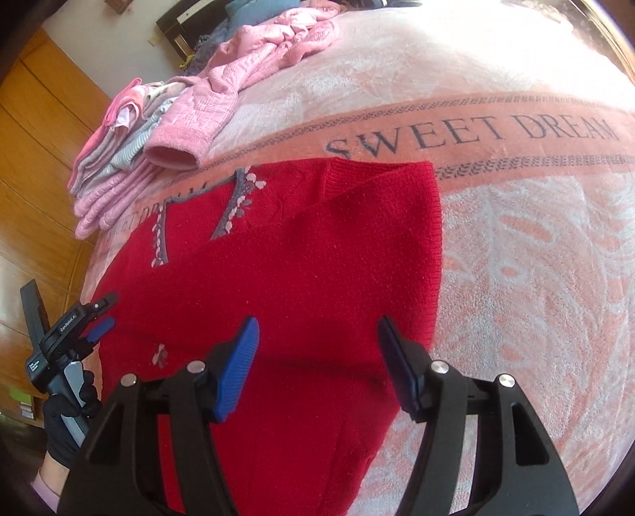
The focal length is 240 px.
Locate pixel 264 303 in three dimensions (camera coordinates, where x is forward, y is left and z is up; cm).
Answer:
(17.3, 4.0, -3.1)

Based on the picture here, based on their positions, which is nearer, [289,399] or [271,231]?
[289,399]

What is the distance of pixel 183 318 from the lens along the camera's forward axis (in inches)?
7.86

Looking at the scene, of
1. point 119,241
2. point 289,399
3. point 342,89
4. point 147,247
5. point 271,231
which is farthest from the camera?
point 119,241

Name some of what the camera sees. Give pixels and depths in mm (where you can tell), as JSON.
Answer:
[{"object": "pink blanket", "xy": [535, 278]}, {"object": "red sweater", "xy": [298, 278], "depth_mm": 171}]

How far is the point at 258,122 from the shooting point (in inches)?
12.52

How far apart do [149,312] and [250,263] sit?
0.153m

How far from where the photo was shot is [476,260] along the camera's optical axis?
137 millimetres

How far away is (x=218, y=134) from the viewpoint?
1.190 feet

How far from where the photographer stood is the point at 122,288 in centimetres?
28.8

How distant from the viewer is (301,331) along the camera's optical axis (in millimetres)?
154

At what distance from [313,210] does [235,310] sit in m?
0.099

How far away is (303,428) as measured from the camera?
0.131 m

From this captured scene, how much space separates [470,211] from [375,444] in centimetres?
16.9

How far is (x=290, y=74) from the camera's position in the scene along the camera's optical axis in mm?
374

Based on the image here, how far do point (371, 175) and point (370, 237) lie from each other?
6.2 cm

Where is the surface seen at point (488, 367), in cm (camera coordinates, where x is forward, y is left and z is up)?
(10.8, -10.1, -6.4)

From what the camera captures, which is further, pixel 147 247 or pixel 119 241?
pixel 119 241
